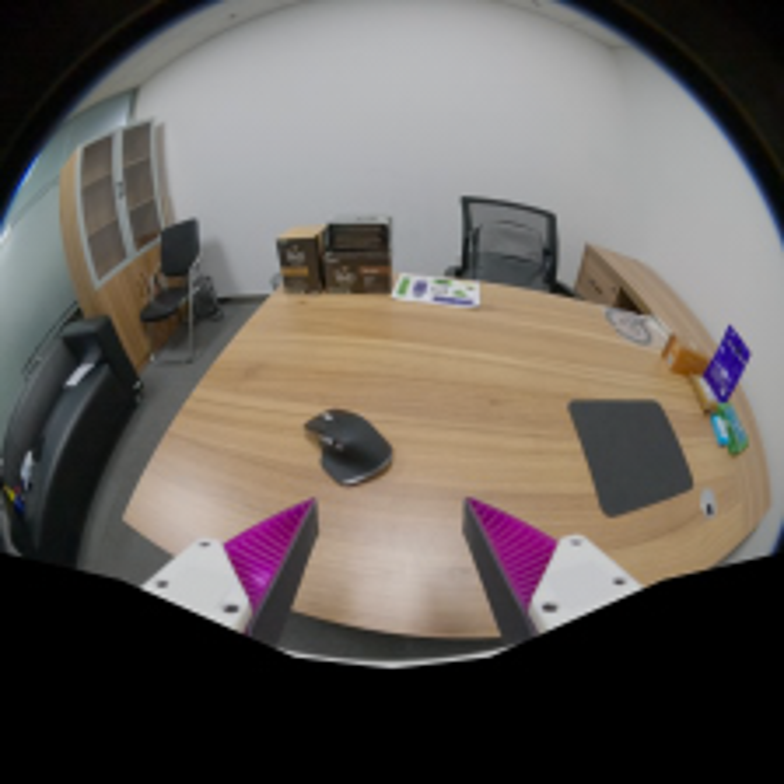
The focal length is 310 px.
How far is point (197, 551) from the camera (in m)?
0.09
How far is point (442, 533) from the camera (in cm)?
30.8
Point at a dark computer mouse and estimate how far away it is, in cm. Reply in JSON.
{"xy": [351, 449], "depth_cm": 35.3}
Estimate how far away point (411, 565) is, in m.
0.28
